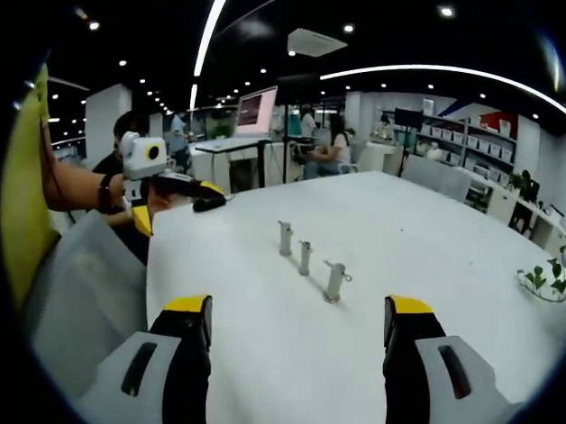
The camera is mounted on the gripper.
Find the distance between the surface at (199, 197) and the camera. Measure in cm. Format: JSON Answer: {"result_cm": 30.3}
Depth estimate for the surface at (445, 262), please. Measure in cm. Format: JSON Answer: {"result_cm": 30.2}
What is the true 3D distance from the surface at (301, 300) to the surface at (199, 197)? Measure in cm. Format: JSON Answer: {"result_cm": 23.4}
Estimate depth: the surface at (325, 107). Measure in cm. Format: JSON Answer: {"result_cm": 549.8}
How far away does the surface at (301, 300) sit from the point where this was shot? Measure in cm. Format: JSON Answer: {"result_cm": 26.4}
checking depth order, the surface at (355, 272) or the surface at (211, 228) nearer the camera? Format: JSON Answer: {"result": "surface at (355, 272)"}
